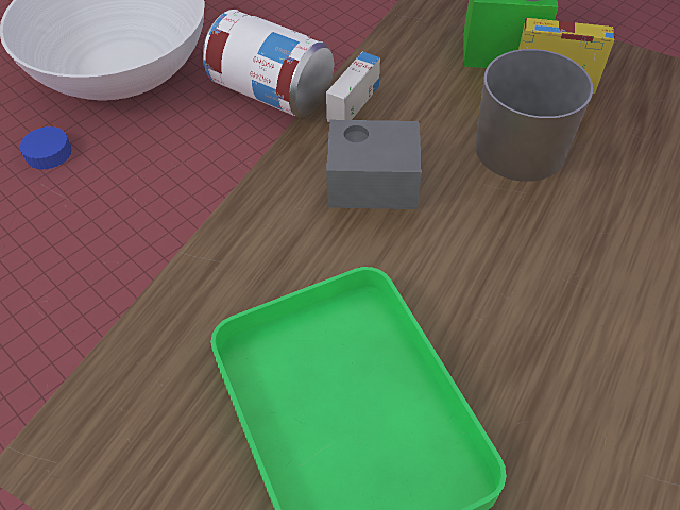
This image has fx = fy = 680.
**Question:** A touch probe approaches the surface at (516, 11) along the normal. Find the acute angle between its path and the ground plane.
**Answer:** roughly 0 degrees

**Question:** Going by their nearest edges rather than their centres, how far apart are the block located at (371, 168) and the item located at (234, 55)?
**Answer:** roughly 48 mm

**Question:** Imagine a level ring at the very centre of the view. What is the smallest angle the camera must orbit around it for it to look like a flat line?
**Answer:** roughly 53 degrees

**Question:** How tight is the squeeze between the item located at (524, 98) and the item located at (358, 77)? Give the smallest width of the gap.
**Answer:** roughly 114 mm

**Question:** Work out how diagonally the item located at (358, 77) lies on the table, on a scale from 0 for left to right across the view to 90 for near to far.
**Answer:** roughly 60 degrees

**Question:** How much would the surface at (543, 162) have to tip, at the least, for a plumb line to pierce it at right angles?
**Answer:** roughly 87 degrees

